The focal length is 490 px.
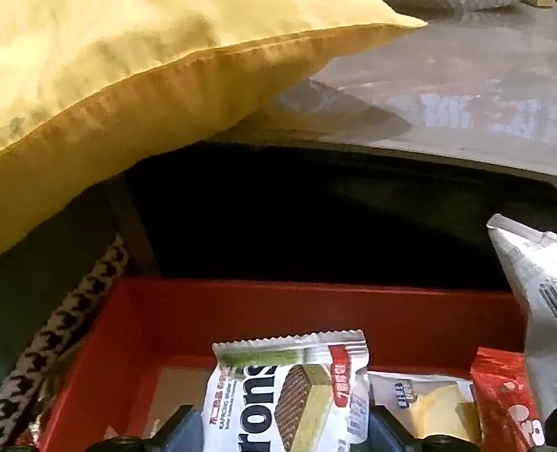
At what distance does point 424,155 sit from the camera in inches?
8.40

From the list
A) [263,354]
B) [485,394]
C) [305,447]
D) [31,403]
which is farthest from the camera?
[31,403]

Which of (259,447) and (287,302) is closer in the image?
(259,447)

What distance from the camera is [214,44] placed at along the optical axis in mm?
179

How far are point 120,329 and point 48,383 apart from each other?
57 mm

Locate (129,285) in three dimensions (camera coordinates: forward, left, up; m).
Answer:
(0.278, 0.089, -0.034)

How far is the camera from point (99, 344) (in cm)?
24.6

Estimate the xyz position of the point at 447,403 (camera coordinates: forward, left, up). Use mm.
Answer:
(232, -90, -92)

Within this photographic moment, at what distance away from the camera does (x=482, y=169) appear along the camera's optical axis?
0.693ft

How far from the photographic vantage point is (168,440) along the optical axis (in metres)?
0.109

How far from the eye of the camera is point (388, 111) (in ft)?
0.814

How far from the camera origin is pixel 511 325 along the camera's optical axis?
261mm

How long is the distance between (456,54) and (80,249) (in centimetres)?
29.3

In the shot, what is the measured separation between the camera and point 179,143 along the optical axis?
0.212 metres

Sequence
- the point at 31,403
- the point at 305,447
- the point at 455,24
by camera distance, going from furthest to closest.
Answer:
the point at 455,24 > the point at 31,403 > the point at 305,447

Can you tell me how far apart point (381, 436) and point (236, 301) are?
16.6 centimetres

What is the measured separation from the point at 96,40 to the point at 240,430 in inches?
5.88

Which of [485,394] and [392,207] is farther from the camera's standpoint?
[392,207]

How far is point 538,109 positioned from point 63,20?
9.93 inches

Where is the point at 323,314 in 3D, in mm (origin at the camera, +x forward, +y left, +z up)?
(274, -26, -51)

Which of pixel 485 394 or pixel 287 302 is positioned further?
pixel 287 302

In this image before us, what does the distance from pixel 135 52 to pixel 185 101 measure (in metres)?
0.029

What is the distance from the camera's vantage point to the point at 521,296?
14.0 cm
